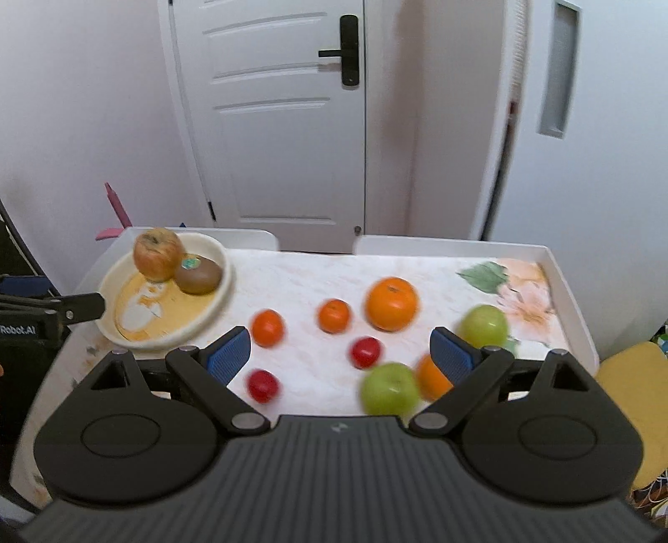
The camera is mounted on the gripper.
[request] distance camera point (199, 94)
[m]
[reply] roughly 1.085 m
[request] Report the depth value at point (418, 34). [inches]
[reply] roughly 33.9 in
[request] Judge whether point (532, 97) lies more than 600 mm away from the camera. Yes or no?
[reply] no
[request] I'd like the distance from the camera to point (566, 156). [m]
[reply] roughly 0.346 m
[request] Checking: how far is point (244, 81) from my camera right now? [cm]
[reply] roughly 104.5 cm
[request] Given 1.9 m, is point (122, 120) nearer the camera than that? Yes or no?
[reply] yes
